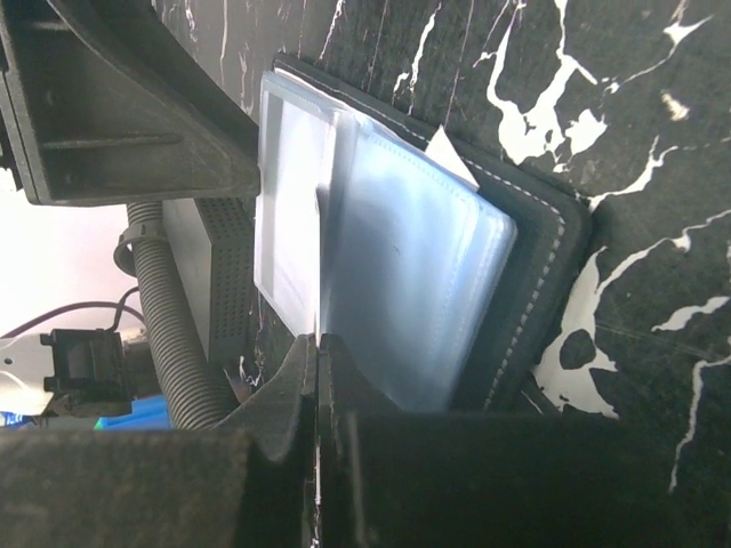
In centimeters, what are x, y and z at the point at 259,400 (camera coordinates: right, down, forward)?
(-2.0, 2.3, 9.0)

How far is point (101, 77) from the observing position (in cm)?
17.1

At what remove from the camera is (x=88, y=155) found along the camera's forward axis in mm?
181

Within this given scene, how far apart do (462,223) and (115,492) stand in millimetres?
91

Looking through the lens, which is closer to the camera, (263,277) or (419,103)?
(419,103)

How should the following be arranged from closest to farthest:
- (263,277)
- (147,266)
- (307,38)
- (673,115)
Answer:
(673,115) < (307,38) < (263,277) < (147,266)

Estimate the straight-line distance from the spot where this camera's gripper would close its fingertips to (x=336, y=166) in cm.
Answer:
5.4

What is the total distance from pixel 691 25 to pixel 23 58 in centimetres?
18.4

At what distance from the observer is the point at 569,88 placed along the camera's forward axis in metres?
0.09

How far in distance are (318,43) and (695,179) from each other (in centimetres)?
13.7

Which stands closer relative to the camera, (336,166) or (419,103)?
(419,103)

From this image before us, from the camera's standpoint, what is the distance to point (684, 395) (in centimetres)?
8.3

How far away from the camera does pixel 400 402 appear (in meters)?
0.14

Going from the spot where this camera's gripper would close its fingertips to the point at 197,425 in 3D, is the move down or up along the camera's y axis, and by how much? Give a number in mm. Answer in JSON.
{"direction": "down", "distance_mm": 74}

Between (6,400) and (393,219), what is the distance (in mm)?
457

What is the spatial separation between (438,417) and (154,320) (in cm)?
38.3

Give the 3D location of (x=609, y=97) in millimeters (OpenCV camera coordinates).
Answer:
(41, -30, 88)

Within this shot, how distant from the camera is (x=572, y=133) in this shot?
9.5 centimetres

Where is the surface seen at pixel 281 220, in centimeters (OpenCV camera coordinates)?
(-3.3, -2.1, 19.2)

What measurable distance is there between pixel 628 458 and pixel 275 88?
171mm

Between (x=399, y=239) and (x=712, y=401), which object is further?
(x=399, y=239)

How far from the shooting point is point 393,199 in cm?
13.1

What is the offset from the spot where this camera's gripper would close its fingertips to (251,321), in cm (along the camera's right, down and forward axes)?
(-5.7, 0.9, 15.4)

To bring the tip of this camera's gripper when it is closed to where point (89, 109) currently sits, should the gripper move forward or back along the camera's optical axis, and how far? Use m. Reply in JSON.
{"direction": "forward", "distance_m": 0.026}

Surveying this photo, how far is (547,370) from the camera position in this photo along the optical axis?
4.21 inches

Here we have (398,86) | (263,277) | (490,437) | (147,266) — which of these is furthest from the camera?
(147,266)

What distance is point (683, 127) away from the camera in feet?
0.26
